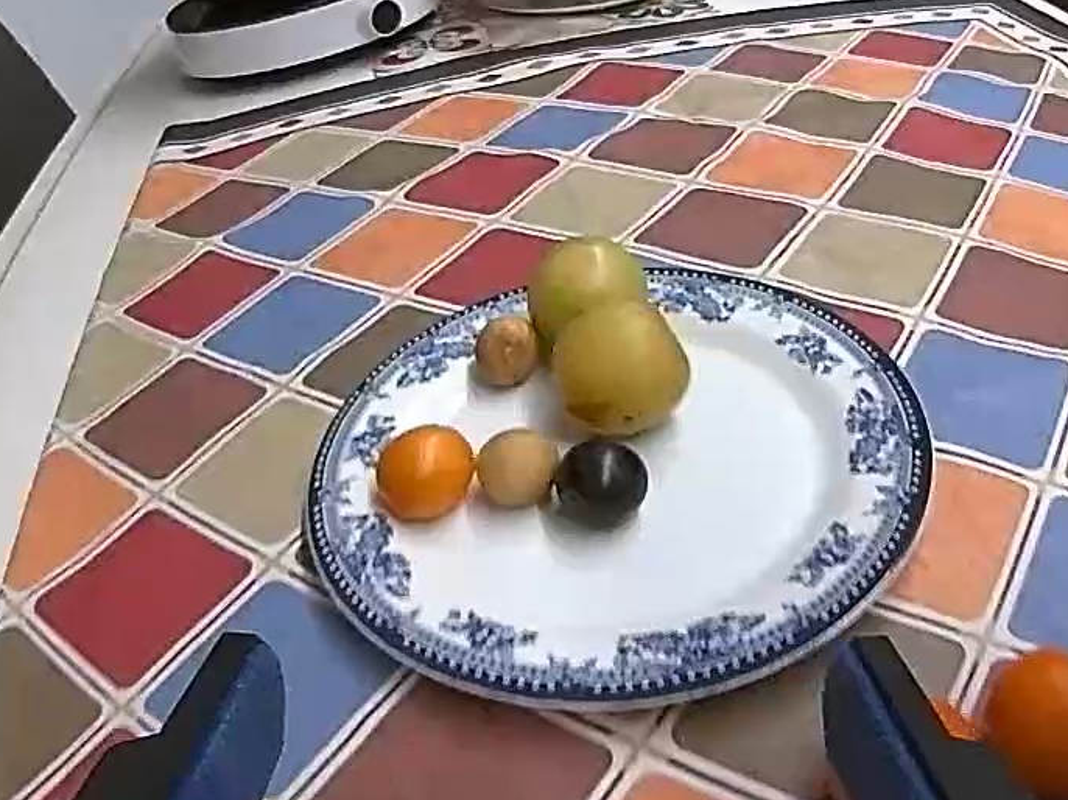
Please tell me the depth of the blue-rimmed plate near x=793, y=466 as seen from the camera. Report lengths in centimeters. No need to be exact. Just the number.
32
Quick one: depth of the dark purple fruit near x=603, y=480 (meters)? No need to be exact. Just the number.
0.31
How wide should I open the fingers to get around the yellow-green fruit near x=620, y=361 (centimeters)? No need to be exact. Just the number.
5
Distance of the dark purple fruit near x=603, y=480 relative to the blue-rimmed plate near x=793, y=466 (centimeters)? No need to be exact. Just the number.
7
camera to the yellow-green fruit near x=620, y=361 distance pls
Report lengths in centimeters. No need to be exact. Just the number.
33
